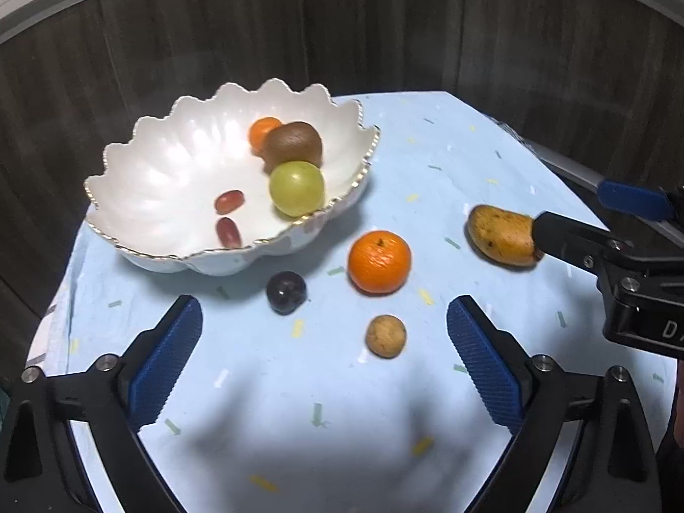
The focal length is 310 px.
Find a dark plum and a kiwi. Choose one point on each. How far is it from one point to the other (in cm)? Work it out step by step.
Dark plum: at (286, 292), depth ≈ 20.8 cm
Kiwi: at (292, 143), depth ≈ 29.4 cm
Gap across the image ≈ 12.0 cm
Depth gap = 29.4 − 20.8 = 8.6 cm
Straight-line distance = √(gap across the image² + depth gap²) = √(12.0² + 8.6²) = 14.8 cm
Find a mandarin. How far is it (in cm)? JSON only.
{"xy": [379, 261], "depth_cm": 20.8}
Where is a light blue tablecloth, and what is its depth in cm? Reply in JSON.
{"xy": [455, 180], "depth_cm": 31.4}
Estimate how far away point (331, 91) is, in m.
0.722
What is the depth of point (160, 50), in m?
0.447
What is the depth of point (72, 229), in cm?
44.4
